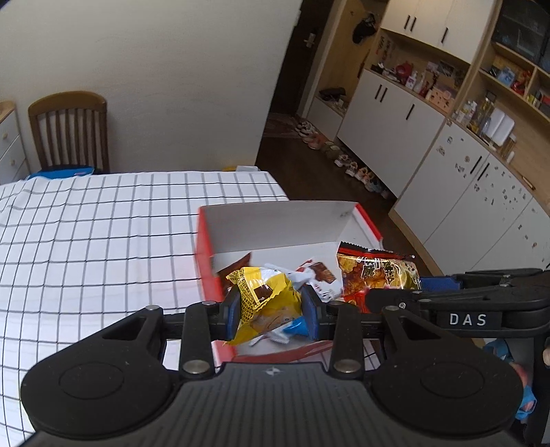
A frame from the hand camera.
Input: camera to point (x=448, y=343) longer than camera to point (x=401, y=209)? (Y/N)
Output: N
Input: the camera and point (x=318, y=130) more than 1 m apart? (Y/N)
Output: Y
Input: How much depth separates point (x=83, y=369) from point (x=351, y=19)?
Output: 1.96 m
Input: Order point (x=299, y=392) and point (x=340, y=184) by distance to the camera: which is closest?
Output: point (x=299, y=392)
